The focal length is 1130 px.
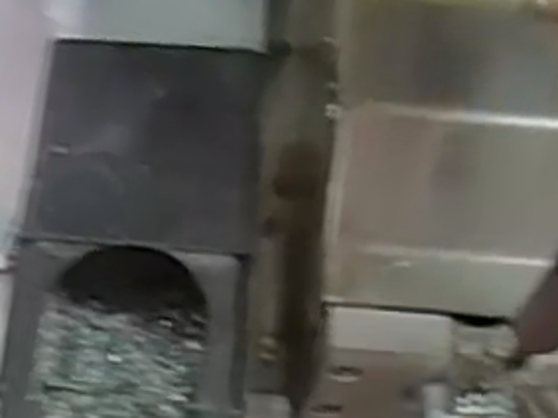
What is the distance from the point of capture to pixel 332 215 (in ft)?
0.874

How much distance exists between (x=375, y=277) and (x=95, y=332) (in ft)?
0.278

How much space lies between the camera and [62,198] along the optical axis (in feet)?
0.845

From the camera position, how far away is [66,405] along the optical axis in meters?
0.287

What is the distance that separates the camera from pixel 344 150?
26.5 centimetres

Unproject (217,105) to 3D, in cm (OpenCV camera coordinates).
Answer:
(-1.5, -2.5, 27.8)

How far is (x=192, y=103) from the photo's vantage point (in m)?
0.277

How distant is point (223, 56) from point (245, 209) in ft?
0.137

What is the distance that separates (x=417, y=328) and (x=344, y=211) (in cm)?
3.2

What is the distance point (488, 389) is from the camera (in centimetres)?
26.1

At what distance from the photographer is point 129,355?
11.93 inches

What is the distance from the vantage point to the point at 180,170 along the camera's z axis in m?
0.268

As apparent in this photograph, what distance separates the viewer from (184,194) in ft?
0.869

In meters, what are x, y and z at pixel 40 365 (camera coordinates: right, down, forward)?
(-0.058, 0.038, 0.270)

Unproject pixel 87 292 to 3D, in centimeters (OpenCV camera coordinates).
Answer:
(-5.4, 2.4, 31.4)
